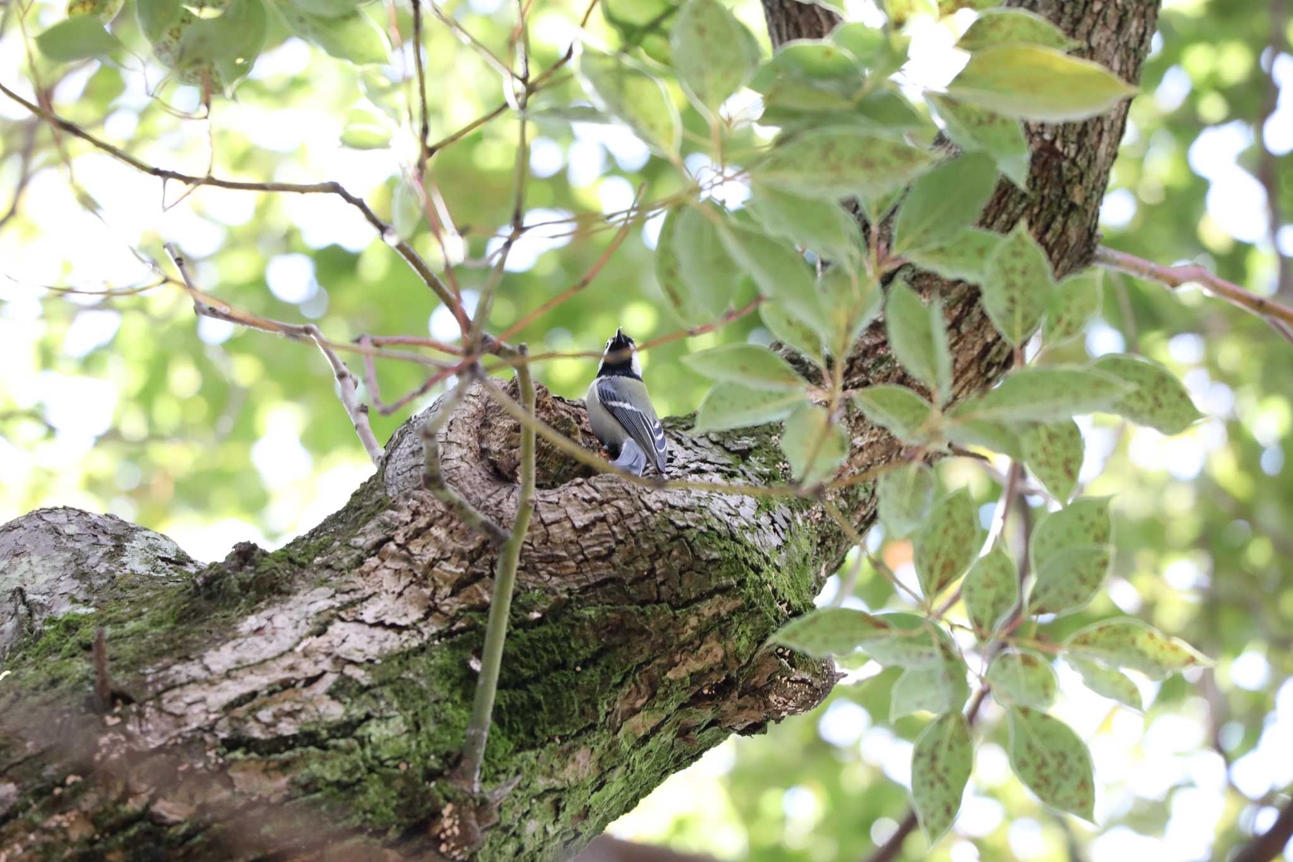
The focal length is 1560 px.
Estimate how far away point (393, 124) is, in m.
1.176
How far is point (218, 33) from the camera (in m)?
1.099
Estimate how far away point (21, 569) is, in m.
1.262
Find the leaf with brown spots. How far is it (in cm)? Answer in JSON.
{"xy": [1043, 396], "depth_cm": 88.8}
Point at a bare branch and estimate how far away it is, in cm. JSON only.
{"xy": [499, 604], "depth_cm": 97.8}
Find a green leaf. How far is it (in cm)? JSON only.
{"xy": [1037, 84], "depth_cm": 87.3}
